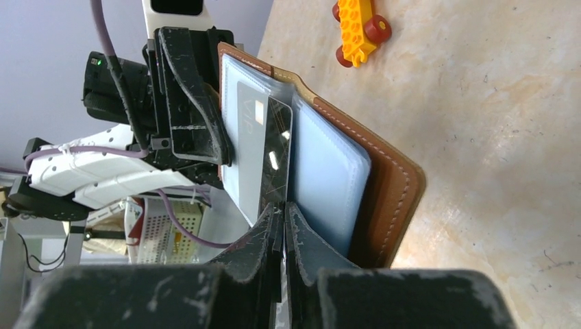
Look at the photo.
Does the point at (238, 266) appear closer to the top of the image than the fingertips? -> No.
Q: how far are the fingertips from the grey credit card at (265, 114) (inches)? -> 2 inches in a straight line.
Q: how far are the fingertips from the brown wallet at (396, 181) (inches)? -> 3 inches in a straight line.
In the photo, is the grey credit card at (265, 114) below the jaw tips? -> No.
